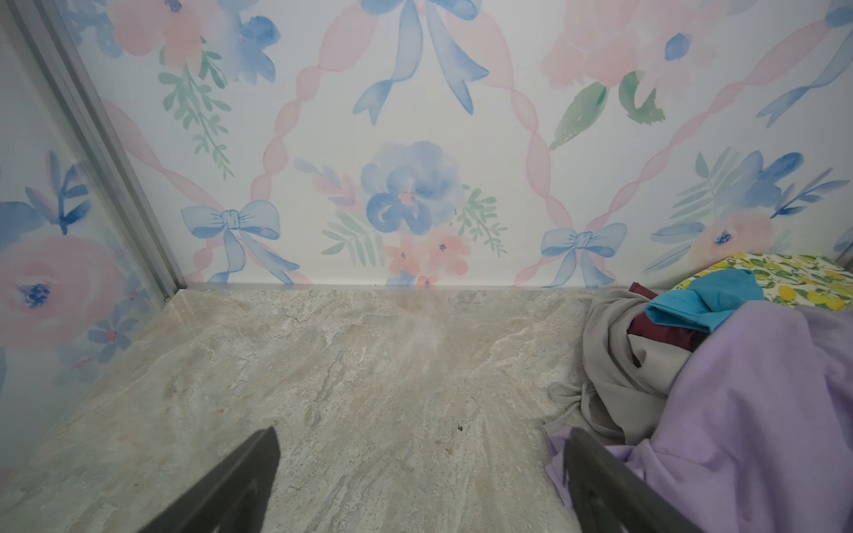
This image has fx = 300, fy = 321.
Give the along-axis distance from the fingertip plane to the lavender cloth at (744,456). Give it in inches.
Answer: 3.0 in forward.
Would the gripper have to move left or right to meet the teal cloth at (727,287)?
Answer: Hmm, right.
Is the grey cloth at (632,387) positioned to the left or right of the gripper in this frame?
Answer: right
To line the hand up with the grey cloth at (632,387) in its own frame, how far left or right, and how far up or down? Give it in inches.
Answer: It's 8.6 in right and 5.7 in down.
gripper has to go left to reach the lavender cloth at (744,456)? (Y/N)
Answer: N
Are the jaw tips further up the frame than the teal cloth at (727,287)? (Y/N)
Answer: N.
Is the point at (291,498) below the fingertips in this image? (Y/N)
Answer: Y.
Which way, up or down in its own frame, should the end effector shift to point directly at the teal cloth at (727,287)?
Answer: It's down in the gripper's frame.
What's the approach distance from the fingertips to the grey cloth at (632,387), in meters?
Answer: It's 0.157 m.
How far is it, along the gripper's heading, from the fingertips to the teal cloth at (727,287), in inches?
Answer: 8.8 in along the approach axis.
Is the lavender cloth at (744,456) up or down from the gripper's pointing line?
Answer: It's down in the gripper's frame.
